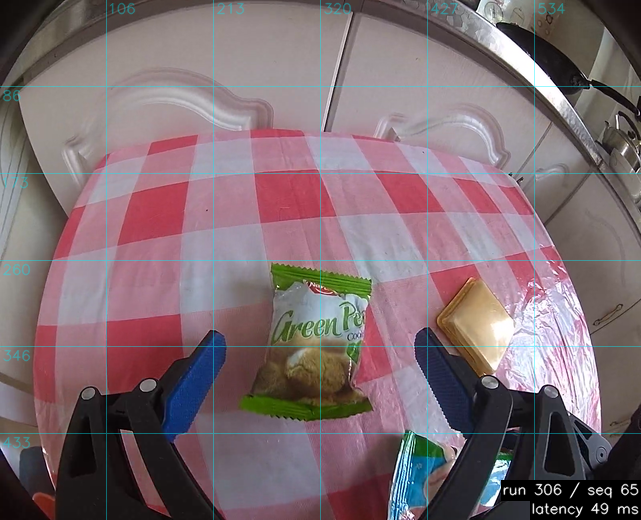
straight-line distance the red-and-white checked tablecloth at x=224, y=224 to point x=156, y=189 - 80 mm.
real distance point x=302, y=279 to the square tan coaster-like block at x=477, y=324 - 125 mm.
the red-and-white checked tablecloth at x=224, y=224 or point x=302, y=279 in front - Point x=302, y=279.
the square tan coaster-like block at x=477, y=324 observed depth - 144 mm.
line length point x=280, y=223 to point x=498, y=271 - 199 mm.
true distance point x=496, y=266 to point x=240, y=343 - 226 mm.
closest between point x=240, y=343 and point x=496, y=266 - Point x=240, y=343.
